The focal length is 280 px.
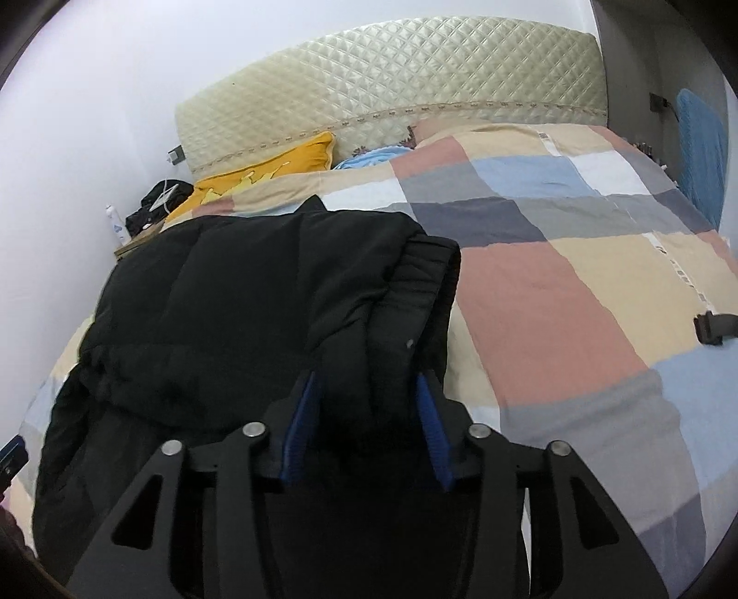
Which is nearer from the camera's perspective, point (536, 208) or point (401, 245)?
point (401, 245)

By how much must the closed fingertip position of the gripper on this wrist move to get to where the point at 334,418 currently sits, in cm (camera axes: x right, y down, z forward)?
(-1.6, 2.0, 0.0)

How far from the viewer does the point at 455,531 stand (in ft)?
0.379

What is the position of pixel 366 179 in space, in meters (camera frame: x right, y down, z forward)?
(0.005, -0.303, 0.649)

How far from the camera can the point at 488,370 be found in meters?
0.233

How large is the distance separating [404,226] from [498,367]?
0.159 meters

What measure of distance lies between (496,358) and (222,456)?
0.789 ft

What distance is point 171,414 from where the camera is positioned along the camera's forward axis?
0.591 feet

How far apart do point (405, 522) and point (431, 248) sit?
161 mm

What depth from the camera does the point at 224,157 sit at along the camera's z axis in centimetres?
96.1

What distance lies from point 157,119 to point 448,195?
1.481m

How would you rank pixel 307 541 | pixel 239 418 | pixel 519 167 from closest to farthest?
pixel 307 541, pixel 239 418, pixel 519 167

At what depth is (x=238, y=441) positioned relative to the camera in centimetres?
6.8

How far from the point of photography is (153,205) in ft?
3.556

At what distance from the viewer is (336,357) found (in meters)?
0.133

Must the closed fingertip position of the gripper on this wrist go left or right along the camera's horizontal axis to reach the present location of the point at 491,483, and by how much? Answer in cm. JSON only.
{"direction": "right", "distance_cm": 3.0}

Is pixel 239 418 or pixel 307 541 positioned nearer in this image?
pixel 307 541

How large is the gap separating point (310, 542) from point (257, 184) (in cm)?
79.0

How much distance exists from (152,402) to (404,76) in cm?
103.8

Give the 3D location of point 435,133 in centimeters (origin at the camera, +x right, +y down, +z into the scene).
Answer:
(20.4, -49.4, 70.0)

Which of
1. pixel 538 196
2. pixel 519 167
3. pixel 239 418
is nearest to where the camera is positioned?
pixel 239 418

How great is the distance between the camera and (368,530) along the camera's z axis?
0.416 feet

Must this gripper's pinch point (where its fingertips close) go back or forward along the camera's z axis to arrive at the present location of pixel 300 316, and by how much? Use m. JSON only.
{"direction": "forward", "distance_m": 0.031}

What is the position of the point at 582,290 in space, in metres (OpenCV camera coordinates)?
(0.265, -0.015, 0.270)

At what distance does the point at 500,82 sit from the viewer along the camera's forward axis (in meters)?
0.644

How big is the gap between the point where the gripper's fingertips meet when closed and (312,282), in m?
0.066
